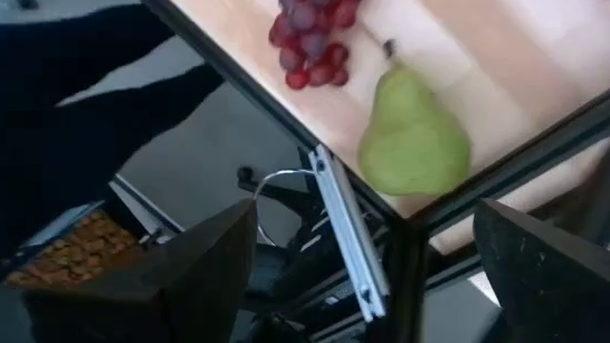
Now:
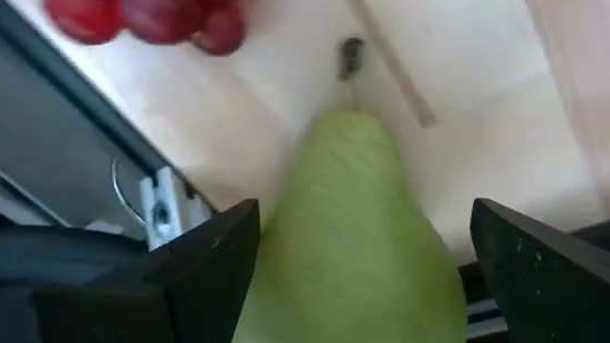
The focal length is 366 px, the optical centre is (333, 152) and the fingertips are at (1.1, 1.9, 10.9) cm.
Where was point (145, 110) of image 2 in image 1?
[310, 118]
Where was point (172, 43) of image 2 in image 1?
[323, 84]
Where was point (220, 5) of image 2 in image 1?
[339, 68]
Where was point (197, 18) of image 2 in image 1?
[331, 74]
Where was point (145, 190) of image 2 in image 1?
[311, 157]
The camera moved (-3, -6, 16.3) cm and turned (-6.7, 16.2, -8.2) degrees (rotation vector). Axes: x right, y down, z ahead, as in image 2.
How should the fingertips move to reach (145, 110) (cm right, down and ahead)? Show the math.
Same point in image 1: (310, 118)
Lens distortion: small
Corrected for the turn = (310, 118) rotated by (6.7, -16.2, 8.2) degrees = (209, 60)
Shift in x = 209 - 145 = 64 px
Pixels from centre = 209 - 333 = -124 px
Depth = (focal length * move right - pixels from centre * move ahead) / shift = (366 * (-3) - (-124) * 16.3) / 64 = (-1098 - (-2021.2)) / 64 = 923.2 / 64 = 14.4 cm
Right of the camera = (x - centre x) * depth / focal length = (145 - 333) * 14.4 / 366 = -7.4 cm
Down from the camera = (y - centre y) * depth / focal length = (110 - 152) * 14.4 / 366 = -1.7 cm
From the fingertips = (right, down, depth) - fingertips = (-7.4, -1.7, 14.4) - (1.1, 1.9, 10.9) = (-8.5, -3.6, 3.5) cm
Between the fingers? no
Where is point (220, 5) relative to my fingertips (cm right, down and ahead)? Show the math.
Same point in image 1: (339, 68)
Lens distortion: small, but the shift is too small to rely on once the turn is undone
Depth ≈ 9.6 cm
Right of the camera = (x - centre x) * depth / focal length = (220 - 333) * 9.6 / 366 = -3.0 cm
Down from the camera = (y - centre y) * depth / focal length = (5 - 152) * 9.6 / 366 = -3.9 cm
From the fingertips = (right, down, depth) - fingertips = (-3.0, -3.9, 9.6) - (1.1, 1.9, 10.9) = (-4.1, -5.8, -1.3) cm
Between the fingers? no
